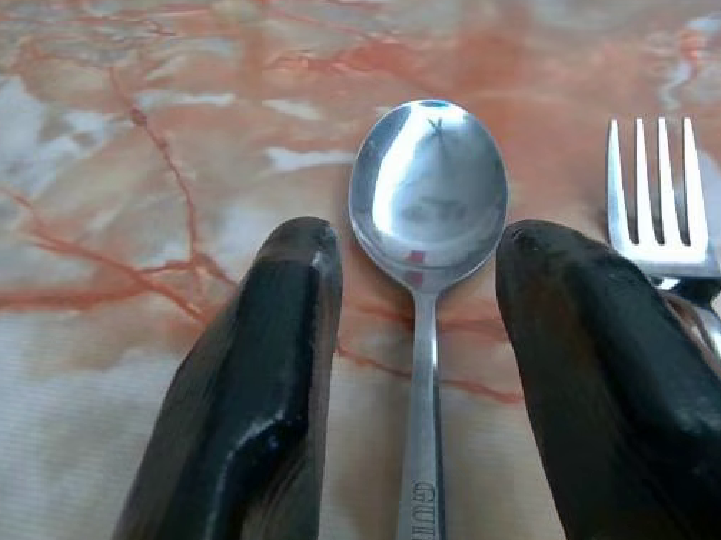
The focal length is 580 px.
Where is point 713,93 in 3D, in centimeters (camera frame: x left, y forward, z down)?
(-11.9, 20.1, -6.0)

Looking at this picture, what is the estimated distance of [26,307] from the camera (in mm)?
145

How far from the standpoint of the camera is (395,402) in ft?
0.409

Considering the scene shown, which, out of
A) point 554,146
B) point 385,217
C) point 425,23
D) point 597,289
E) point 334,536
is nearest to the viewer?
point 597,289

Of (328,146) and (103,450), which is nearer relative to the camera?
(103,450)

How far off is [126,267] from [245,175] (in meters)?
0.047

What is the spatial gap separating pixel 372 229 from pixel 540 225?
5.6cm

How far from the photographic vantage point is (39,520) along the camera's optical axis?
4.30 inches

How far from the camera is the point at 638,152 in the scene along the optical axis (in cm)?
17.0

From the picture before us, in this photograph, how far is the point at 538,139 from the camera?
0.185m

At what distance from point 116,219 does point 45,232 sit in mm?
21

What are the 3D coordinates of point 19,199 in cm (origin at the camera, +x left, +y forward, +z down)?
(10.6, 17.4, -2.2)

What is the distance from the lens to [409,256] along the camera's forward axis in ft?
0.476

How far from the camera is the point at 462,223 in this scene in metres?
0.150

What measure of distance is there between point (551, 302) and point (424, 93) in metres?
0.145

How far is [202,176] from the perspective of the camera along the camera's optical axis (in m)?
0.178

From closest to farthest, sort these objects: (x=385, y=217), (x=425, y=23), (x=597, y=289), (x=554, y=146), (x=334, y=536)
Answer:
(x=597, y=289)
(x=334, y=536)
(x=385, y=217)
(x=554, y=146)
(x=425, y=23)

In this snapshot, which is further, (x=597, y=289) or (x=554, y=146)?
(x=554, y=146)

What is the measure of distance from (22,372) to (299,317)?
0.316 feet

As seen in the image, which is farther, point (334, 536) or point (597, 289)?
point (334, 536)

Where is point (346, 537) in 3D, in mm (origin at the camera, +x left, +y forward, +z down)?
(3, 106, 49)

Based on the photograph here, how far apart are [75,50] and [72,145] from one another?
0.249 ft

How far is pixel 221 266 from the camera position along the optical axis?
0.498 feet
